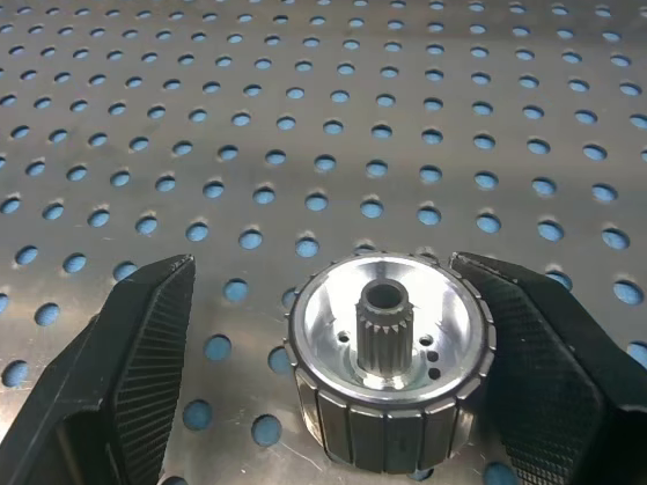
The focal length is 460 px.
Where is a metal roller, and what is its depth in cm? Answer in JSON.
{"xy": [390, 345], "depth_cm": 8.0}
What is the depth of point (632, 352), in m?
0.105
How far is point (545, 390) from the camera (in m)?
0.070
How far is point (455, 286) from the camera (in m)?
0.084
